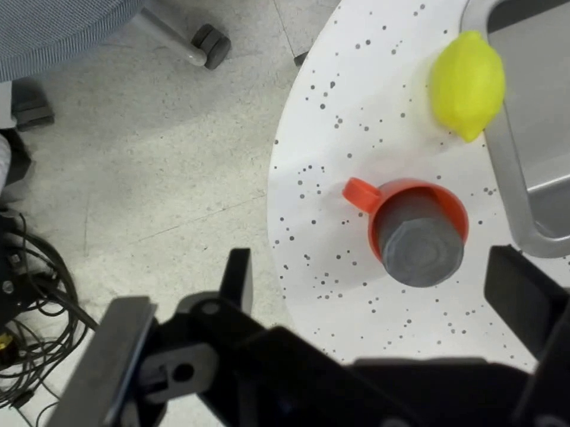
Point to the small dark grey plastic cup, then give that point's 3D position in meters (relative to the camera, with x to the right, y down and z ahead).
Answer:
(423,252), at (0.074, 0.021, 0.230)

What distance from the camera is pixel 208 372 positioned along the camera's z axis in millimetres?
117

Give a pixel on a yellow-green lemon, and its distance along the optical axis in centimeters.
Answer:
[468, 85], 23.1 centimeters

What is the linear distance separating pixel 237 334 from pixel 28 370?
1.20 metres

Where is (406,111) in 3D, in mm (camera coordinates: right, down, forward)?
(77, -65, 274)

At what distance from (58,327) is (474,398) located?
113.2 cm

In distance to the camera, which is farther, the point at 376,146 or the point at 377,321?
the point at 377,321

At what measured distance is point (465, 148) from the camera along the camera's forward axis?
0.917 ft

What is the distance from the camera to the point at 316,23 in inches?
31.07

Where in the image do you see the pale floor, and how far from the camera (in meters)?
(168, 201), 0.919 meters

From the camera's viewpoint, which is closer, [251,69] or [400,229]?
[400,229]

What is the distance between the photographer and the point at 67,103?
876 mm

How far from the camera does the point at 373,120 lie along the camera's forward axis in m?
0.28

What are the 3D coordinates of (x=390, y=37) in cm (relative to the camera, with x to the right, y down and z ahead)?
(6.3, -10.6, 26.0)

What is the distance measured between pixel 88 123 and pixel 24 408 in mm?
773

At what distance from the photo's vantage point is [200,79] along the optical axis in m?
0.84

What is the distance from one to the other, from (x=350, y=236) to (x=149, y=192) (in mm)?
698

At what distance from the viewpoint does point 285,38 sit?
0.80m

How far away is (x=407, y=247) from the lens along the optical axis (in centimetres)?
23.1
